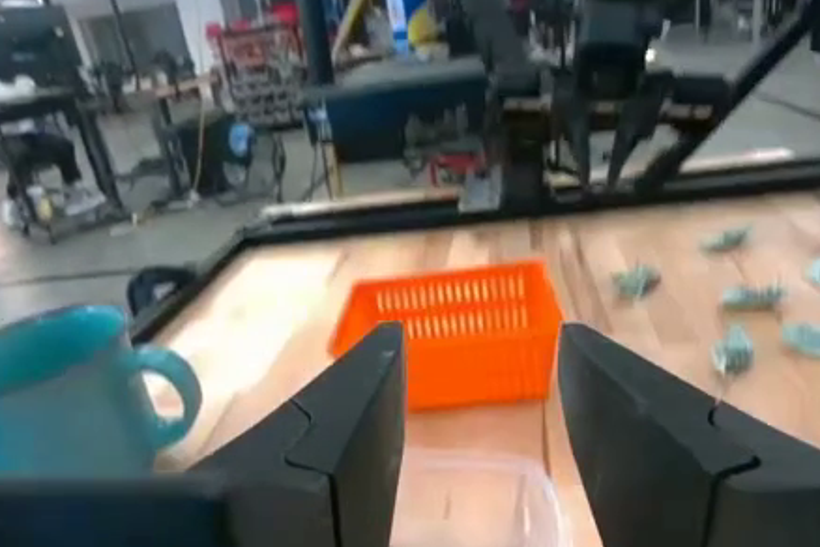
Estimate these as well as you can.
The gripper-frame move from the fingertips to the teal cup is 22.9 centimetres left, 13.6 centimetres down and 19.2 centimetres forward.
Ignoring sideways offset, the orange basket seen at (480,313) is ahead of the fingertips along the gripper's pointing direction by 33.6 centimetres.
